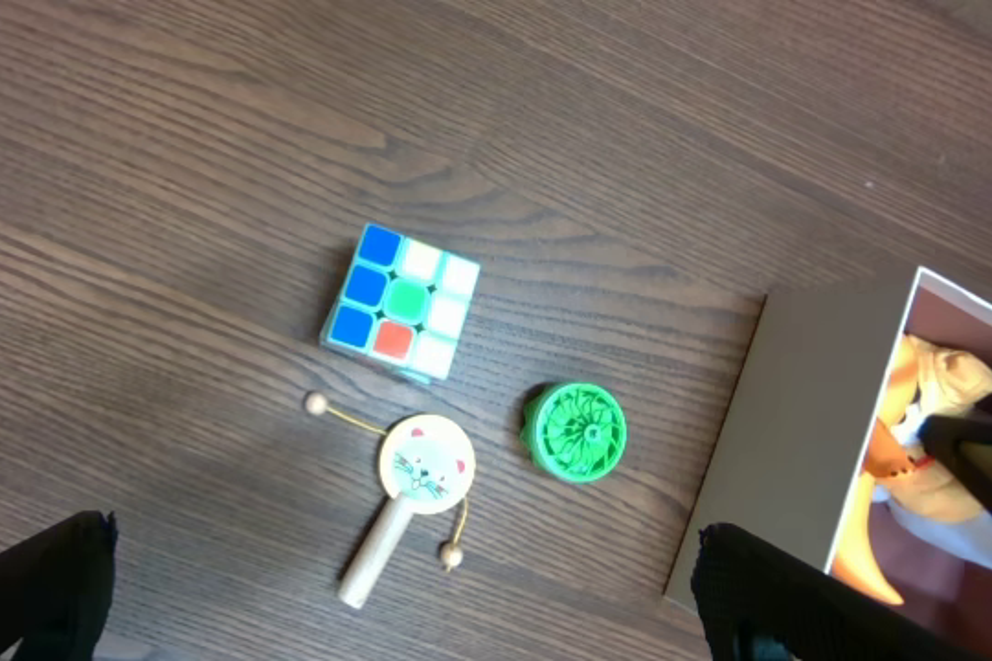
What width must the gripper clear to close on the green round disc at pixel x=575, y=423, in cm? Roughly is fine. Close to 5 cm.
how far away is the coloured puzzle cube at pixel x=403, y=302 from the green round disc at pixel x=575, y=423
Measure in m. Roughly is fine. It's about 0.12 m.
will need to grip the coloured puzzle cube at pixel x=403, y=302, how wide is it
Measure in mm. Somewhere near 55 mm.
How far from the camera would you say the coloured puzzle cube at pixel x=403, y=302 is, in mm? About 263 mm from the camera.
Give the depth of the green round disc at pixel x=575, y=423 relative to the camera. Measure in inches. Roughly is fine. 12 in, roughly.
